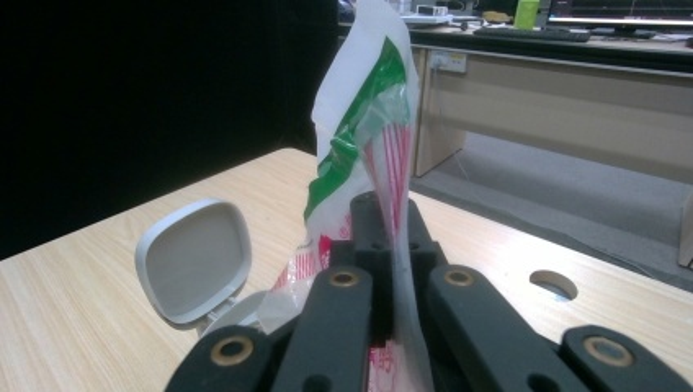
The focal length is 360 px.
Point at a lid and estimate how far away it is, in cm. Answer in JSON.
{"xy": [193, 249], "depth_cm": 22.7}
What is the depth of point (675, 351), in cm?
33.5
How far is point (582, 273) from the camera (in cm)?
42.6
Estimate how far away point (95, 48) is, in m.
0.740
